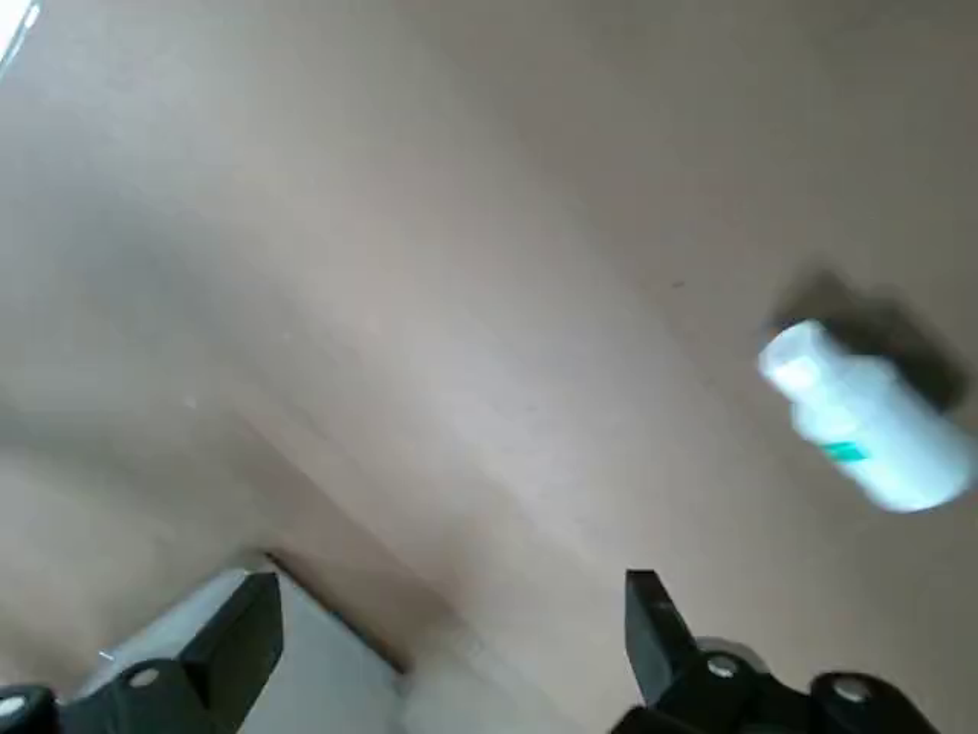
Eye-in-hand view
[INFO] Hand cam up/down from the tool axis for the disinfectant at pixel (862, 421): up
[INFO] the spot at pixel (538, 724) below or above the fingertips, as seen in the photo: below
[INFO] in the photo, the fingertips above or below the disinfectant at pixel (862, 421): below
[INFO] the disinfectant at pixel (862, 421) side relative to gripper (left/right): right
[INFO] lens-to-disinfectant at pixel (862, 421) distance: 25.8 cm
